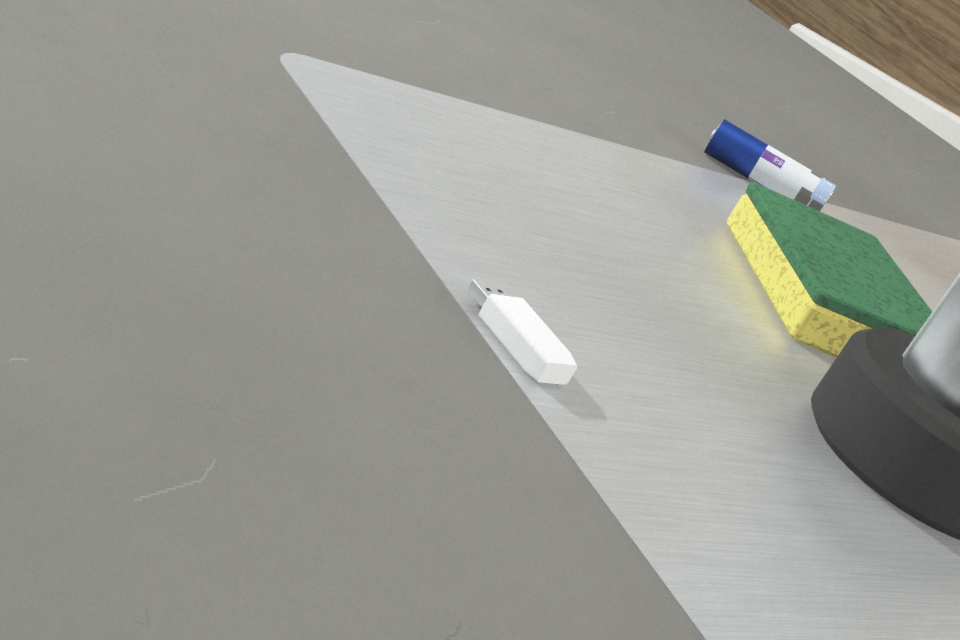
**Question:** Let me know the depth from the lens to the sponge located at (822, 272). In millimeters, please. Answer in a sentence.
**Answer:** The sponge located at (822, 272) has a depth from the camera of 642 mm.

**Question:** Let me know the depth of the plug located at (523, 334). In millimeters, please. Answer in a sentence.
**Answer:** The plug located at (523, 334) has a depth from the camera of 483 mm.

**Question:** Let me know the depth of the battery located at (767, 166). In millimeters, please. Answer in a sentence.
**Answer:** The battery located at (767, 166) has a depth from the camera of 804 mm.

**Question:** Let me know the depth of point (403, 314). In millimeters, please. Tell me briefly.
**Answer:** Point (403, 314) has a depth from the camera of 477 mm.

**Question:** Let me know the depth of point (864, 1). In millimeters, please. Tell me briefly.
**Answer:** Point (864, 1) has a depth from the camera of 4030 mm.

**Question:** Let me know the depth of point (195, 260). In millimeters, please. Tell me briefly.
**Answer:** Point (195, 260) has a depth from the camera of 443 mm.

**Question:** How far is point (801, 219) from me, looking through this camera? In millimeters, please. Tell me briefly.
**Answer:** The camera sees point (801, 219) at a depth of 699 mm.

